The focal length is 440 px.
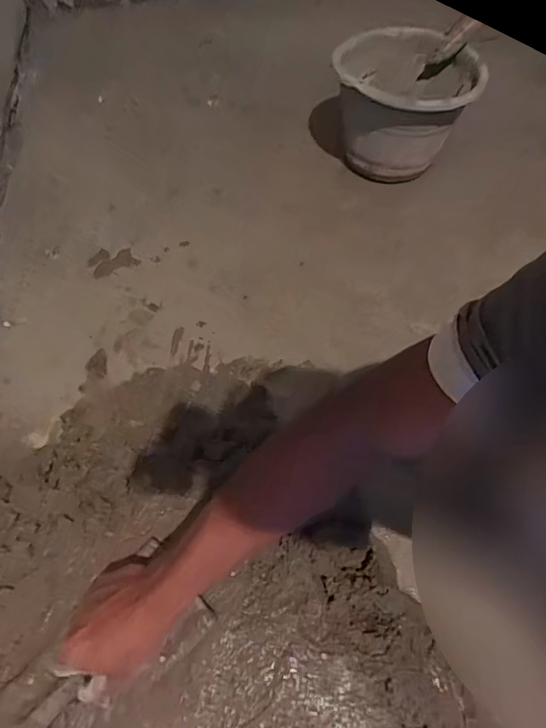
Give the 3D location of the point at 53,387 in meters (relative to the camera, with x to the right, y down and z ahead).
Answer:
(-0.351, 0.037, 0.704)

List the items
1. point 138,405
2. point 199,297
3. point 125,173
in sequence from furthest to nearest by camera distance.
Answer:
point 125,173 > point 199,297 > point 138,405

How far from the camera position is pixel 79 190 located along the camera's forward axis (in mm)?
956

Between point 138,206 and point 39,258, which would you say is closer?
point 39,258

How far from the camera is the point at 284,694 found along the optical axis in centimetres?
46.2

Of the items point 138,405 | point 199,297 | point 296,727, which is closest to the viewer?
point 296,727

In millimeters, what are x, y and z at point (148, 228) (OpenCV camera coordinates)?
(-290, -315, 1027)

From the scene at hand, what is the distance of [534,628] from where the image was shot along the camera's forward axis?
50.7 cm

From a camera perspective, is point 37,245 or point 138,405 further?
point 37,245

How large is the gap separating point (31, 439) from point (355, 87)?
768mm

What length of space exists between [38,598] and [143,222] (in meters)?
0.79

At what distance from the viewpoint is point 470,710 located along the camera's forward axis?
0.47 metres

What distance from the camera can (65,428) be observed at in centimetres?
65.6

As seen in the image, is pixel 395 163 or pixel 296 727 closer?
pixel 296 727

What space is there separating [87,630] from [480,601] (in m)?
0.43

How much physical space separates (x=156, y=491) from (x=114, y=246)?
0.50 m

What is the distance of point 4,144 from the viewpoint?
936mm

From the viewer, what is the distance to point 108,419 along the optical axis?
66.6 centimetres

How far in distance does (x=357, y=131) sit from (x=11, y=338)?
0.76 metres

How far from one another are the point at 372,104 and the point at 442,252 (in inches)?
11.99

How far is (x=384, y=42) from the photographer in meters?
0.85

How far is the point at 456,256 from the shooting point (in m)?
0.89

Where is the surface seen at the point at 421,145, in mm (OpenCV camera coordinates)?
(273, -400, 811)
